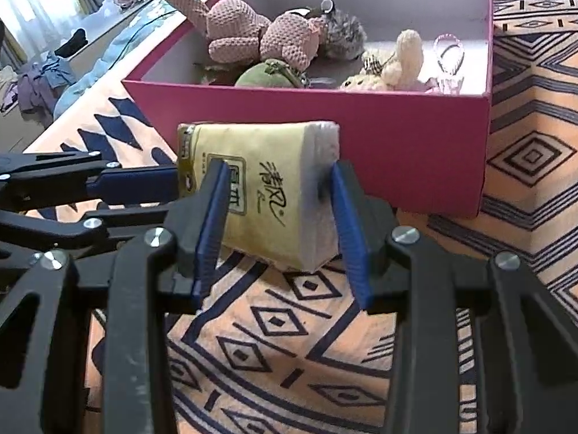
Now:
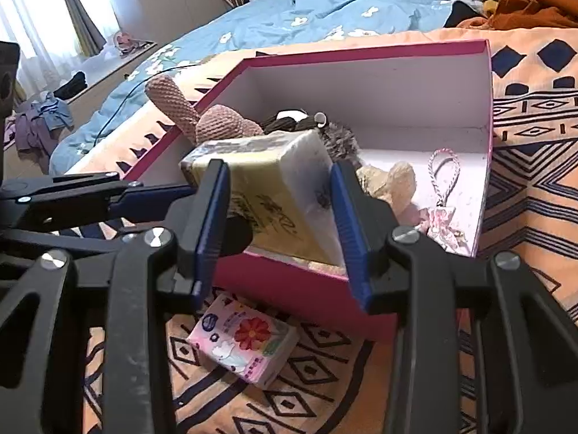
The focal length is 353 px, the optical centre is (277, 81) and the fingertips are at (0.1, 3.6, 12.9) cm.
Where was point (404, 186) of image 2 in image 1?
[412, 53]
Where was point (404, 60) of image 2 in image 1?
out of view
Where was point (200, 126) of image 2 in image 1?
[211, 14]
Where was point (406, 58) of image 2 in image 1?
out of view
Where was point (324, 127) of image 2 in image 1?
[331, 12]
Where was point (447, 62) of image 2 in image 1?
out of view
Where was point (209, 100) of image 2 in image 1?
out of view
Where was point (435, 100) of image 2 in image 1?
out of view
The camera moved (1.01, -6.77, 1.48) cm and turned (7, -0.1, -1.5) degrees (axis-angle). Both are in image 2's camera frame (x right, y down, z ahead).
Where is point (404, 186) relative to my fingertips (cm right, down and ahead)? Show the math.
In image 1: (412, 53)
Lens distortion: too large to triangulate
Depth by eye ≈ 24.9 cm
Right of the camera ≈ 9.7 cm
Down from the camera ≈ 8.0 cm
Offset = (right, down, depth) − fingertips = (9.7, 8.0, 24.9) − (0.1, 3.6, 12.9) = (9.6, 4.4, 12.0) cm
Would closing now pinch that exact spot? no
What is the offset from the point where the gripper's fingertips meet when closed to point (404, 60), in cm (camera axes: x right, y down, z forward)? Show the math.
In image 1: out of view, so can't triangulate
Depth by eye ≈ 32.8 cm
Right of the camera ≈ 12.3 cm
Down from the camera ≈ -2.0 cm
Offset = (right, down, depth) − fingertips = (12.3, -2.0, 32.8) − (0.1, 3.6, 12.9) = (12.2, -5.6, 19.9) cm
Would closing now pinch that exact spot? no
